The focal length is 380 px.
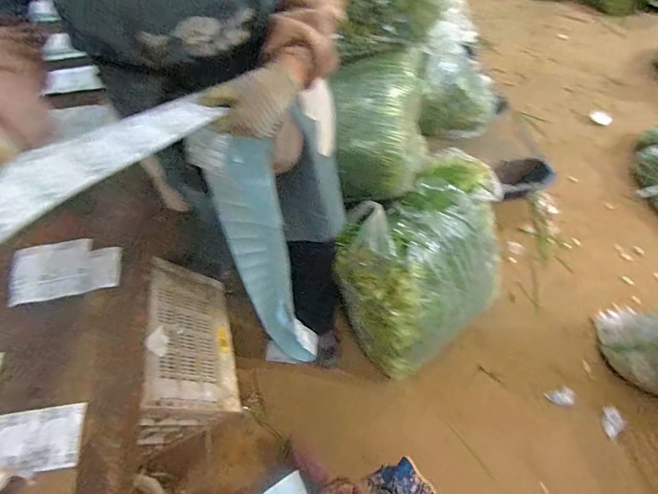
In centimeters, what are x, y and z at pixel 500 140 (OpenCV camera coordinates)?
(69.5, -43.0, 152.6)

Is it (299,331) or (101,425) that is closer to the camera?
(101,425)

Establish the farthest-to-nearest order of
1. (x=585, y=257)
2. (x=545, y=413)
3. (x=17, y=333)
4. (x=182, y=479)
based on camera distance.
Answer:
(x=585, y=257) > (x=545, y=413) > (x=182, y=479) > (x=17, y=333)

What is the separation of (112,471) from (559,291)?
143.2cm

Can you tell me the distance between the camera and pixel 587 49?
1839 mm

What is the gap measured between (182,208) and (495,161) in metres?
1.198

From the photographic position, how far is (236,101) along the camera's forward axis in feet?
1.603

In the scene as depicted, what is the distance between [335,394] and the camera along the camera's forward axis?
1.226m

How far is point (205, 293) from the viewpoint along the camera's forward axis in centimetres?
99.5

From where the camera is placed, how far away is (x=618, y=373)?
1.208 m

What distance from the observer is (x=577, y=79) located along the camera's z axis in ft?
6.179

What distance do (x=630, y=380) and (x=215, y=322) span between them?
1.280m

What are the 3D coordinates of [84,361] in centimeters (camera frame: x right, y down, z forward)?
(-33.5, 15.6, 51.7)

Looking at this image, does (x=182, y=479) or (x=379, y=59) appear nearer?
(x=182, y=479)

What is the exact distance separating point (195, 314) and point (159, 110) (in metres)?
0.569

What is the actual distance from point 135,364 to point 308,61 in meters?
0.477

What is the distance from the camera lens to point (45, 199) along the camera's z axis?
36.4 centimetres

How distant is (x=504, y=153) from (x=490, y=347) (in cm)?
73.9

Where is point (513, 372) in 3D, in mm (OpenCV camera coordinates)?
(596, 405, 1216)

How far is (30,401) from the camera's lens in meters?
0.487

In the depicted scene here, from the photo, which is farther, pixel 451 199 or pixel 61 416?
pixel 451 199

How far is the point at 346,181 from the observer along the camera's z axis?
103.1 centimetres

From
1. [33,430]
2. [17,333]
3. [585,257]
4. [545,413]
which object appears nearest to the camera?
[33,430]
